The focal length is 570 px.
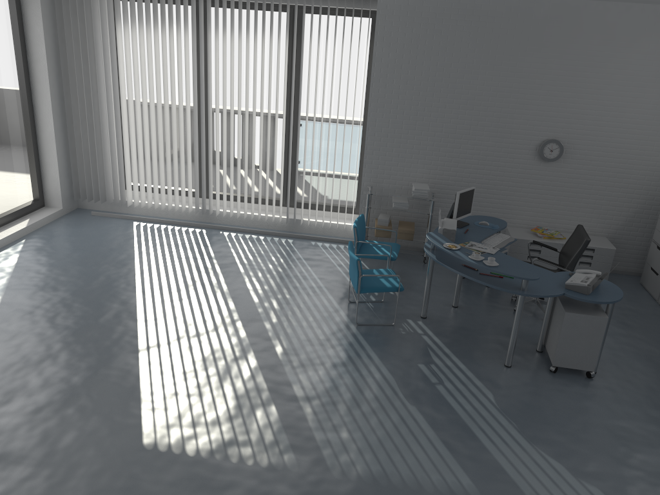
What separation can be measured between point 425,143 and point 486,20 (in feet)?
5.12

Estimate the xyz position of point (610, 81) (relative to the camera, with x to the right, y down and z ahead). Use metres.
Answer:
(3.26, -1.93, 6.66)

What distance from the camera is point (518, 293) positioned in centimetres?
482

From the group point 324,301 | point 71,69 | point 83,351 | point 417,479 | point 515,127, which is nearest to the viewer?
point 417,479

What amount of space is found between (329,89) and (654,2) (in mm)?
3854

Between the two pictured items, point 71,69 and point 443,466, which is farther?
point 71,69

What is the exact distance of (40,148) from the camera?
777 centimetres

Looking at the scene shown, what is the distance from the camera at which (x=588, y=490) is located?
12.4 feet

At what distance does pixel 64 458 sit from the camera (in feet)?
12.2

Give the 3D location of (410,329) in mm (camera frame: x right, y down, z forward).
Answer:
(795, 808, 5665)

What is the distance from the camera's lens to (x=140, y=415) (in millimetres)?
4183

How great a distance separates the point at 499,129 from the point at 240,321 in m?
3.94

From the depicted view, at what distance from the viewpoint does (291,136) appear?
24.8 feet

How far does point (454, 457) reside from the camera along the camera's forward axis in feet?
13.1

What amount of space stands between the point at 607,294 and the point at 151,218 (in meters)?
5.89

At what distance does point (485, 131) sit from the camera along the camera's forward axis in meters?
7.05

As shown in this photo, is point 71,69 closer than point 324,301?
No

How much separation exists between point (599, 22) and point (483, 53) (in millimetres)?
1285

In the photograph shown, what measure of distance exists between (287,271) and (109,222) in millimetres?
2886

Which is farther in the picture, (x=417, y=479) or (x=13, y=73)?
(x=13, y=73)

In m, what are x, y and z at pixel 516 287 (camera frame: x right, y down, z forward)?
(1.60, 0.35, 4.90)

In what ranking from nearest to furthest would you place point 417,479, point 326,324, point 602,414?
point 417,479
point 602,414
point 326,324

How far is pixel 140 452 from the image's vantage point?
3.83m
